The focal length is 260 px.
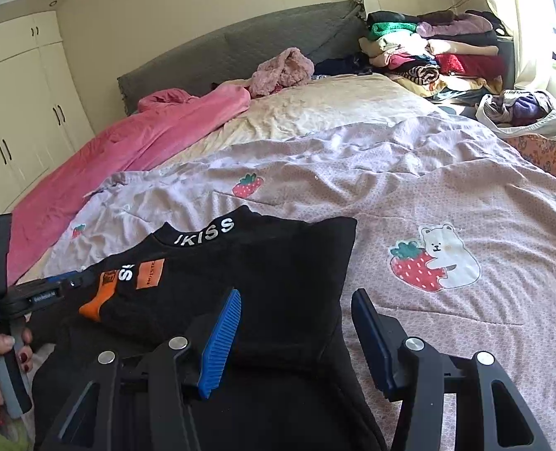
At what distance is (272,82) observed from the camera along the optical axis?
1353mm

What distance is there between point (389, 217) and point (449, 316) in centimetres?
13.9

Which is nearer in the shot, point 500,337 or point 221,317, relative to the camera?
point 221,317

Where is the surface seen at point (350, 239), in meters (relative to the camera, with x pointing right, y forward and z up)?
(0.072, 0.246, -0.014)

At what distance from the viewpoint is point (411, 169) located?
1.077ft

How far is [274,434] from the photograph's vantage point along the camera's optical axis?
0.130m

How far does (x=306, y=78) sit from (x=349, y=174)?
1.345m

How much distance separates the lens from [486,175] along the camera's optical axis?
0.253 m

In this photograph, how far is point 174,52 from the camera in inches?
65.39

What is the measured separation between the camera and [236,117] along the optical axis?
41.45 inches

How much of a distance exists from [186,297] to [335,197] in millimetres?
223

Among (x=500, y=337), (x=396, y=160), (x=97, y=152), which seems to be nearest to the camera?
(x=500, y=337)

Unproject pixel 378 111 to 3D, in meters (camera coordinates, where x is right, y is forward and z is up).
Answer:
(0.293, 0.658, 0.343)

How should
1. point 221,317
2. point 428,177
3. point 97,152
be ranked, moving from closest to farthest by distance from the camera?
point 221,317, point 428,177, point 97,152

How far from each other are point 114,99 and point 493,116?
309.7 cm

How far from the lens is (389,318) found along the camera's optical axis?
0.086 m

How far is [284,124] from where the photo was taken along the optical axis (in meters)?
0.745

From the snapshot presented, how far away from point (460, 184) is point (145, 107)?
1.449 meters

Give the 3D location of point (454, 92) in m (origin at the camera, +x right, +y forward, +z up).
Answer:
(0.998, 1.053, 0.782)

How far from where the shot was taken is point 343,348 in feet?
0.548

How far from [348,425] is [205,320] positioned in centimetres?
12.0

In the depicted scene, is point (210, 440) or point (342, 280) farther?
point (342, 280)

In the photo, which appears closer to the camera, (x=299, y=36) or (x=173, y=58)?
(x=299, y=36)
